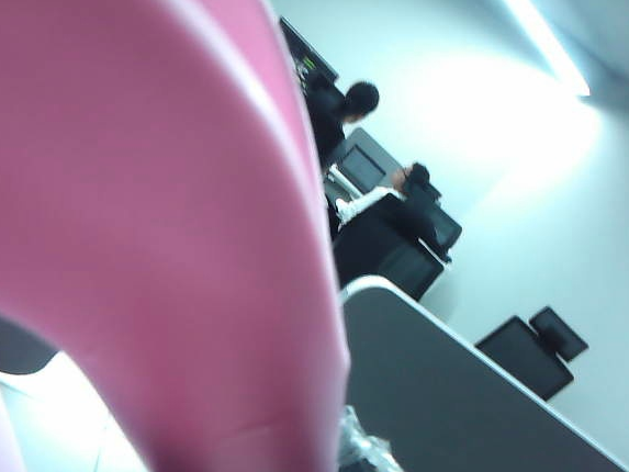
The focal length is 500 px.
Looking through the camera, the point at column 592, row 112 is about 3.3 meters away.
The camera is separated from the point at column 468, row 314 by 3.2 meters.
Measured in 3D, the distance from the point at column 546, row 68 to the point at column 468, row 314 is 1.8 meters.
The point at column 546, row 68 appears at a camera distance of 3.4 meters.
The point at column 606, row 438 lies at roughly 2.4 meters from the camera.
A string stretched from the point at column 592, row 112 to the point at column 573, row 49 would measure 0.4 meters.
